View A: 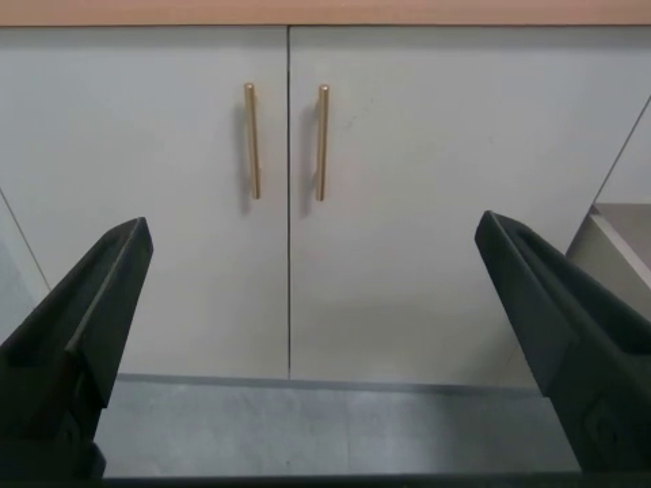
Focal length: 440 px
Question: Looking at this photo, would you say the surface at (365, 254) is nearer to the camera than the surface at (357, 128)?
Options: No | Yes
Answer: No

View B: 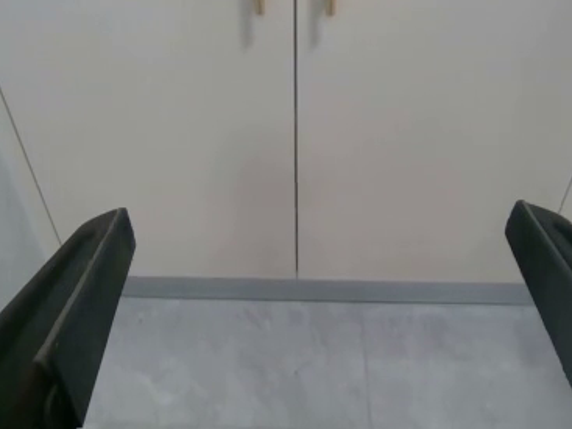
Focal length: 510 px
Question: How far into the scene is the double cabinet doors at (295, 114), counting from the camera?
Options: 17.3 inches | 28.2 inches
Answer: 28.2 inches

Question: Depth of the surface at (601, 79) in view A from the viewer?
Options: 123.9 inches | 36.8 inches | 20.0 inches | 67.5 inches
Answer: 20.0 inches

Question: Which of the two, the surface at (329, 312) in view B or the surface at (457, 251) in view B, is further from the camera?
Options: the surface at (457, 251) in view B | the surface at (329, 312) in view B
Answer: the surface at (329, 312) in view B

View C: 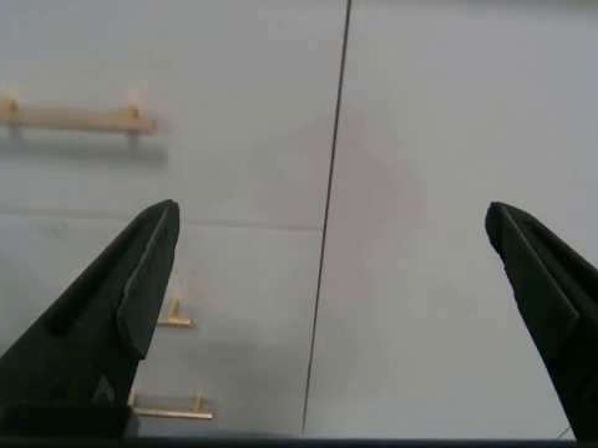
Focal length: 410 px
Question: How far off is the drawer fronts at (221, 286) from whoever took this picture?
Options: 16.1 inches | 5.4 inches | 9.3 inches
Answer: 16.1 inches

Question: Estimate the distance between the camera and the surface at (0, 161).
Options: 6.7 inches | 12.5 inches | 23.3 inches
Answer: 12.5 inches

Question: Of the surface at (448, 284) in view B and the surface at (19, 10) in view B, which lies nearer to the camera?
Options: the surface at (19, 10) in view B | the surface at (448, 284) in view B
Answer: the surface at (19, 10) in view B

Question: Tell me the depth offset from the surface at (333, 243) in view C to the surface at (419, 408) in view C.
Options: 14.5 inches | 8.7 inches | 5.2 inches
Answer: 8.7 inches

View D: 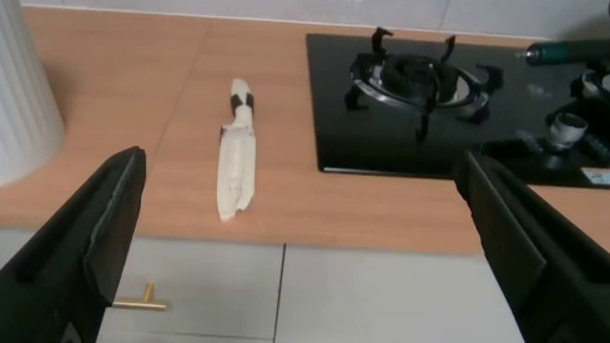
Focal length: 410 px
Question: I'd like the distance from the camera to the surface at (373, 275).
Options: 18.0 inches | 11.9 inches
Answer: 18.0 inches

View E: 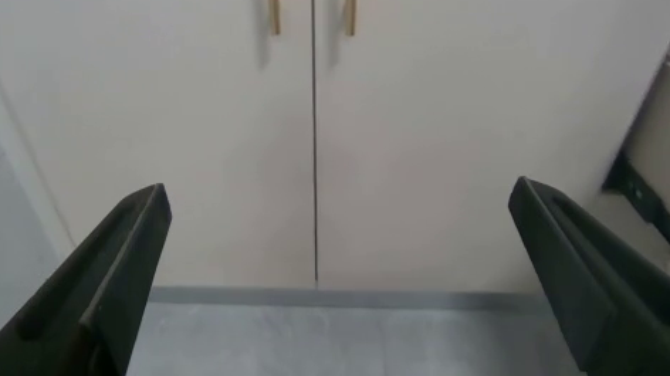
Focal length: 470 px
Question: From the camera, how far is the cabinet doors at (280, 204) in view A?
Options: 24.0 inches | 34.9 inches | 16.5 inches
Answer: 24.0 inches

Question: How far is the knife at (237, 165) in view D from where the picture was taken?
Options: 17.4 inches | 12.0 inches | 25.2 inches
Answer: 17.4 inches

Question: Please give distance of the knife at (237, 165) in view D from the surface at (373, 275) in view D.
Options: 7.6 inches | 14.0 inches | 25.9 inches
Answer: 7.6 inches

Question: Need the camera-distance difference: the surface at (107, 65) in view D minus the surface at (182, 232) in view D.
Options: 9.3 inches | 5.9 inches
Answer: 9.3 inches

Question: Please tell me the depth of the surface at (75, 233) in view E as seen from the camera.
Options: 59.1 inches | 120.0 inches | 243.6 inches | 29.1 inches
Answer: 29.1 inches

